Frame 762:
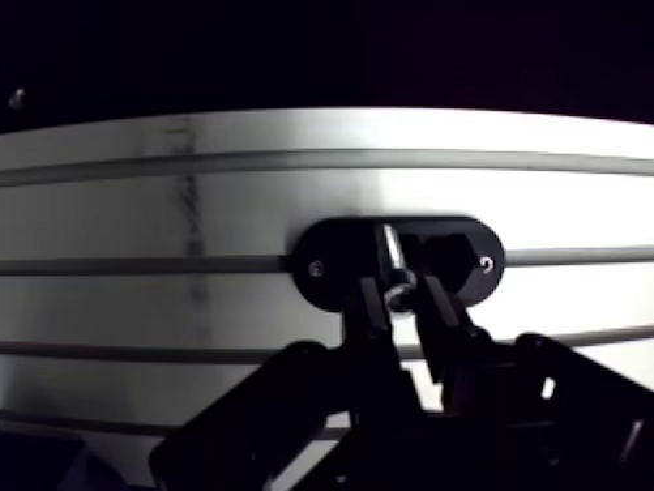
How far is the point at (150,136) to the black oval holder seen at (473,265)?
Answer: ~6.4 inches
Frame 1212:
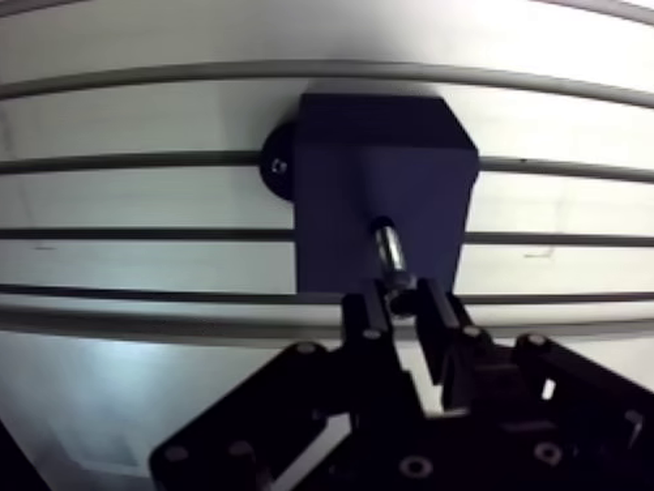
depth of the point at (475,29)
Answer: ~9.0 inches
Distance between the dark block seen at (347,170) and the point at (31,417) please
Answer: ~15.7 inches
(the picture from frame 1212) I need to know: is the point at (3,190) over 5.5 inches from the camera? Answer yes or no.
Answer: yes
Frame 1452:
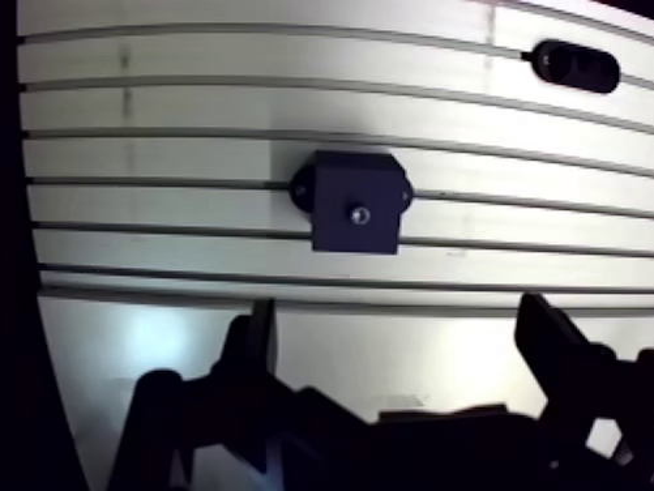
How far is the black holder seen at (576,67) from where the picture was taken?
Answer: ~16.6 inches
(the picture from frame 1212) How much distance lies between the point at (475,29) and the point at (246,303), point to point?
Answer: ~8.7 inches
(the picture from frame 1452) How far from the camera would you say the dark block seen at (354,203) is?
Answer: ~16.4 inches
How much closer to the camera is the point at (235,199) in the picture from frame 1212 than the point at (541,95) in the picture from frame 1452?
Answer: 6.7 inches
